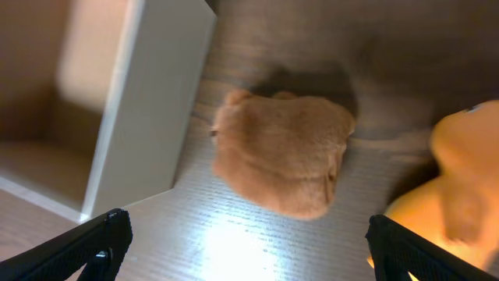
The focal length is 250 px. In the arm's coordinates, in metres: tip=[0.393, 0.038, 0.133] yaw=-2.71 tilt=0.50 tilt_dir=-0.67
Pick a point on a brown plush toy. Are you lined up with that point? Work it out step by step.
Brown plush toy: at (281, 135)
Going straight down, the gripper lands at: (273, 197)
Gap right in the picture ~ 0.006 m
Gap up in the picture ~ 0.039 m
Picture right, in the arm's axes = (cos(yaw), sin(yaw)) = (cos(-2.71), sin(-2.71)) = (-0.908, -0.418)
Picture up, in the arm's axes = (-sin(yaw), cos(yaw)) = (0.418, -0.908)
Move = gap right * picture right + gap up * picture up = 0.006 * (-0.908, -0.418) + 0.039 * (0.418, -0.908) = (0.011, -0.038) m
New position = tip + move = (0.393, 0.038) + (0.011, -0.038) = (0.404, 0.000) m
Length of the move = sqrt(0.011**2 + (-0.038)**2) = 0.040 m
Lined up (within 0.02 m)? 0.040 >= 0.02, so no
